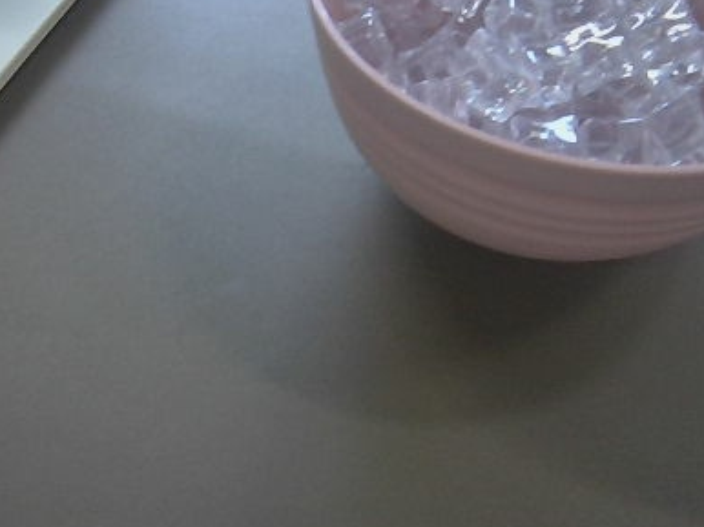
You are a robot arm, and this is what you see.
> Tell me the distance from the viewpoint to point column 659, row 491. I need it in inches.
Somewhere near 11.3 in.
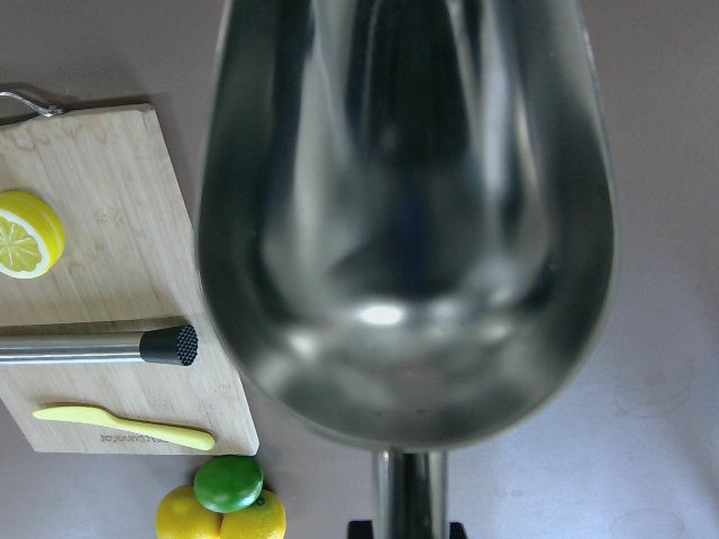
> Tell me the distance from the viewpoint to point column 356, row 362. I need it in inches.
Somewhere near 4.2 in.
